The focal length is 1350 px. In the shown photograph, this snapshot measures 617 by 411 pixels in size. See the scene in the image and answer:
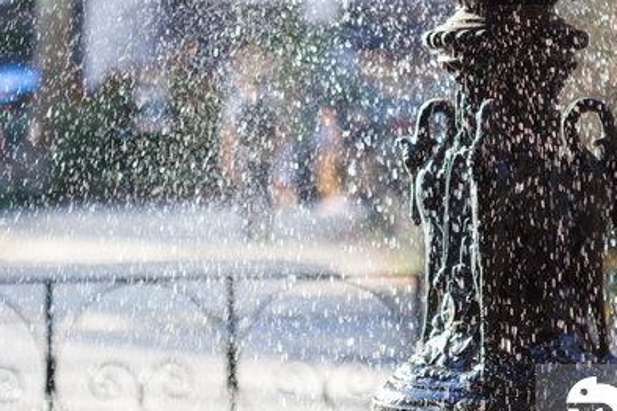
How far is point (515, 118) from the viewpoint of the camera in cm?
360

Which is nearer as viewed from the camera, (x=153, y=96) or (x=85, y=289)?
(x=85, y=289)

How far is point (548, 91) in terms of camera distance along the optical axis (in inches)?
143

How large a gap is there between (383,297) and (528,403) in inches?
147

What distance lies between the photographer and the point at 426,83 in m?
24.7

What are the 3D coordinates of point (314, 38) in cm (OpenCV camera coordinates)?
(11, -305, 2459)

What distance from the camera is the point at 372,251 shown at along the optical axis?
1442 centimetres

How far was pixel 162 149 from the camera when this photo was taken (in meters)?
24.7

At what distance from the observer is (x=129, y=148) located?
79.0 ft

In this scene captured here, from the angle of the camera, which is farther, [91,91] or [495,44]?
[91,91]

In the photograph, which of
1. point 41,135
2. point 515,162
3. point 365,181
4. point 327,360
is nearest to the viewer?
point 515,162

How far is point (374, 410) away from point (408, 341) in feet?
15.7

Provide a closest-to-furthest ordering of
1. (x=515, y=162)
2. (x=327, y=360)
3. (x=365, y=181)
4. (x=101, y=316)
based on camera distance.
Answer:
1. (x=515, y=162)
2. (x=327, y=360)
3. (x=101, y=316)
4. (x=365, y=181)

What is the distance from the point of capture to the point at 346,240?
15.9 meters

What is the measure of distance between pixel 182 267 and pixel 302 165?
8315 mm

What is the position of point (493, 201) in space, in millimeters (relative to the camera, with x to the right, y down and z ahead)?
(483, -10, 3528)

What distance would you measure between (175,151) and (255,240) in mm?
10070

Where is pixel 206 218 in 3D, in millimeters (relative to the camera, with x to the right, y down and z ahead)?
(-1500, 196, 19830)

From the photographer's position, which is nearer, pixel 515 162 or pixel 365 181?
pixel 515 162

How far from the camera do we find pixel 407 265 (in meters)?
11.8

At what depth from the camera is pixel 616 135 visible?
3.69 m

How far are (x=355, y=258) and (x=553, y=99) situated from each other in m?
10.7

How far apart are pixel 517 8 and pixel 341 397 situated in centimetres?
461
